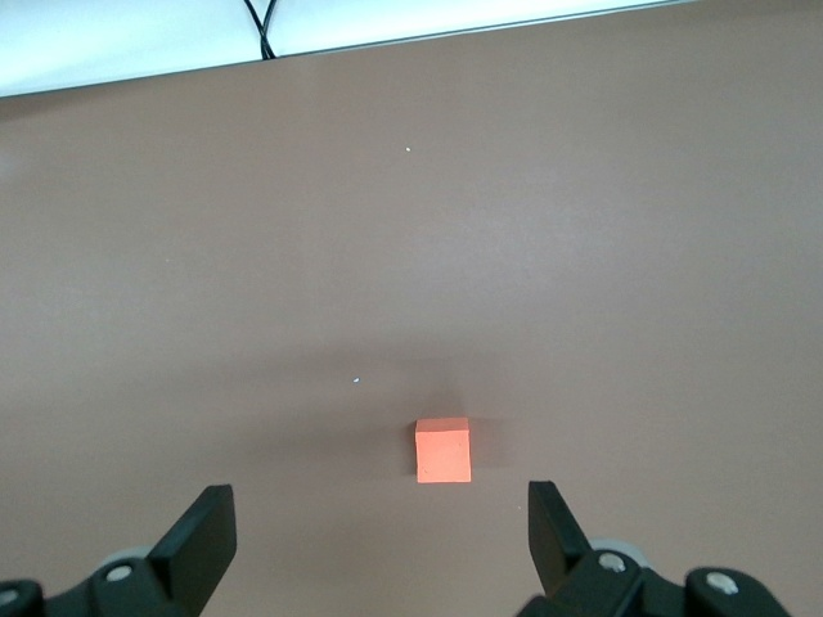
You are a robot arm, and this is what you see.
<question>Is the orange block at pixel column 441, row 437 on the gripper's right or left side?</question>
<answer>Right.</answer>
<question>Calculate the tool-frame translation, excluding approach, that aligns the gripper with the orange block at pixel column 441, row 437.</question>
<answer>Right: 1.8 in, then down: 5.2 in.</answer>
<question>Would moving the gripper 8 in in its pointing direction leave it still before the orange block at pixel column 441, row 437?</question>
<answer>Yes.</answer>
